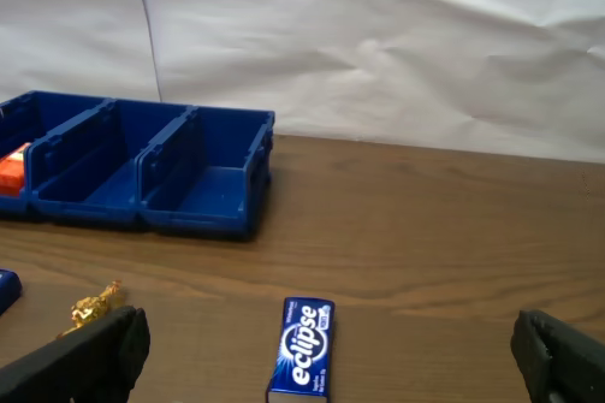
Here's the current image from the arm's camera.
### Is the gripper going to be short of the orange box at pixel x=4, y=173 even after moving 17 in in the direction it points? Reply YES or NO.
NO.

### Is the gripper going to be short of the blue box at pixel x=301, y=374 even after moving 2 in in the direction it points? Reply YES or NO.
YES.

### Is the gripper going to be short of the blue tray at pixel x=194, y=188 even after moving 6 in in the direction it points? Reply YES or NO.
YES.

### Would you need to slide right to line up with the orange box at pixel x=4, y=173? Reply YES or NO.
NO.

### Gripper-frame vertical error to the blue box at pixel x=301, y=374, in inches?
5.6 in down.

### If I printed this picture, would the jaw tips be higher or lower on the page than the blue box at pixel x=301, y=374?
Higher.

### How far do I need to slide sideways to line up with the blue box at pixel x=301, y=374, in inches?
0.9 in left.

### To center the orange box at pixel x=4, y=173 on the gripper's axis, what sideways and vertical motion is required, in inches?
12.7 in left, 3.6 in down.

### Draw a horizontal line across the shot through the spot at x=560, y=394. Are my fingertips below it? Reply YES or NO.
NO.

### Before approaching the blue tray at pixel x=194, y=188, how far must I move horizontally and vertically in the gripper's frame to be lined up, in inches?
6.6 in left, 5.5 in down.

